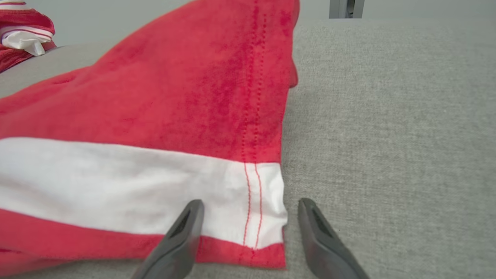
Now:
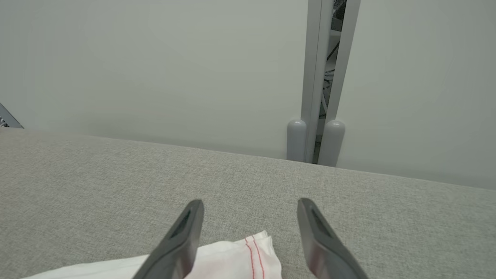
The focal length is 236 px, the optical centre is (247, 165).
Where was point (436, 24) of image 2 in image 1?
out of view
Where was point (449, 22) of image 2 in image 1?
out of view
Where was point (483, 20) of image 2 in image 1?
out of view
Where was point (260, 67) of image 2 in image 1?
out of view
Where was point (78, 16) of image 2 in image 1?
out of view
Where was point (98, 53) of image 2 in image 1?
out of view
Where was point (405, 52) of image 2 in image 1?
out of view
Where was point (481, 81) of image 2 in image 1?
out of view
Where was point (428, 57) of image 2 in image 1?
out of view
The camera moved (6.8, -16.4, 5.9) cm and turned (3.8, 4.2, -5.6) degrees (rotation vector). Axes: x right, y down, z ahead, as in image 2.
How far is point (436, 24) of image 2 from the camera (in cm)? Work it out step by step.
In image 1: out of view, so can't triangulate
Estimated depth: about 27.4 cm
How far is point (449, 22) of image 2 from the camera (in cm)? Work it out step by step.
In image 1: out of view, so can't triangulate
Estimated depth: about 26.9 cm
